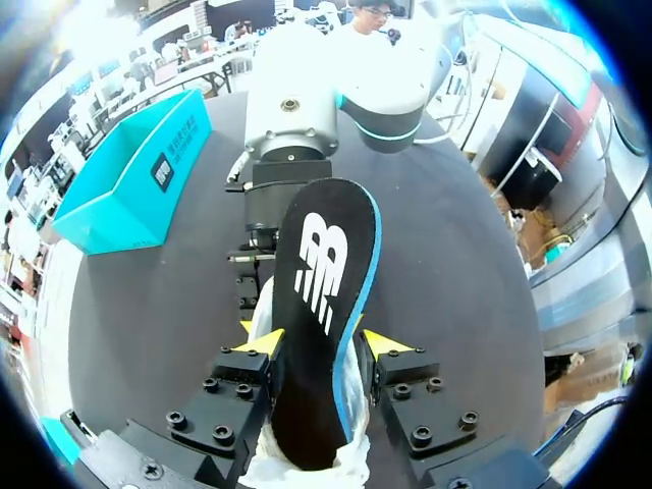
is the camera less than 60 cm away from the spot at pixel x=177, y=269
Answer:
Yep.
Say which is more distant from the camera: the spot at pixel x=429, y=221 or the spot at pixel x=279, y=346.
Answer:
Out of the spot at pixel x=429, y=221 and the spot at pixel x=279, y=346, the one further from the camera is the spot at pixel x=429, y=221.
closer one? the spot at pixel x=394, y=126 / the spot at pixel x=431, y=220
Answer:
From the camera's viewpoint, the closer of the spot at pixel x=394, y=126 and the spot at pixel x=431, y=220 is the spot at pixel x=394, y=126.
Tell me the distance from the viewpoint to the spot at pixel x=475, y=301. [centimeters]
Answer:
Seen from the camera, the spot at pixel x=475, y=301 lies at a depth of 25.4 cm.
the camera and the spot at pixel x=222, y=219 more than 60 cm apart?
Answer:
Nope.
What's the as-the-crow-flies distance from the spot at pixel x=177, y=269 to the spot at pixel x=222, y=219? [centimeters]
Answer:
As the crow flies, the spot at pixel x=177, y=269 to the spot at pixel x=222, y=219 is 10.6 cm.
Give the 3D distance separating the spot at pixel x=429, y=221 and the spot at pixel x=475, y=301. [centimeters]
Answer:
The segment joining the spot at pixel x=429, y=221 and the spot at pixel x=475, y=301 has a length of 14.7 cm.
